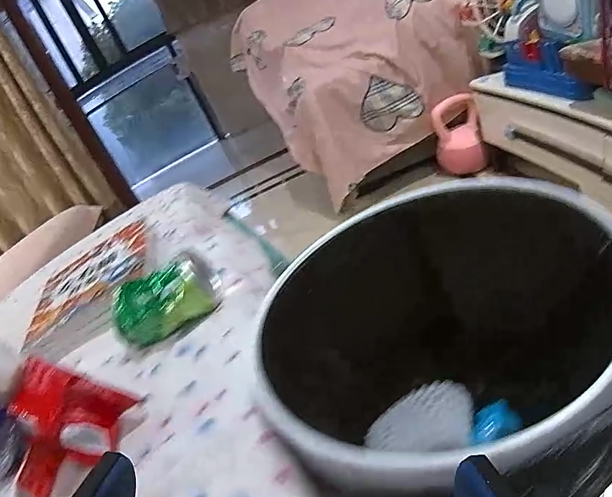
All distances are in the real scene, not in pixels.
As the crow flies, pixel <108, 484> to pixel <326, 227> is 1.44 m.
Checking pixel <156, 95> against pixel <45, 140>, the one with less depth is pixel <45, 140>.
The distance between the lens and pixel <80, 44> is 3.22 m.
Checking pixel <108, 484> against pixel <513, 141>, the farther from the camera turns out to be pixel <513, 141>.
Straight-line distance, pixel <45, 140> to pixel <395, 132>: 1.74 m.
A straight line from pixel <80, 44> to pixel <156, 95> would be 0.87 m long.
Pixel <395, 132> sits 1.41 m from the camera.
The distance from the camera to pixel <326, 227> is 1.52 m.
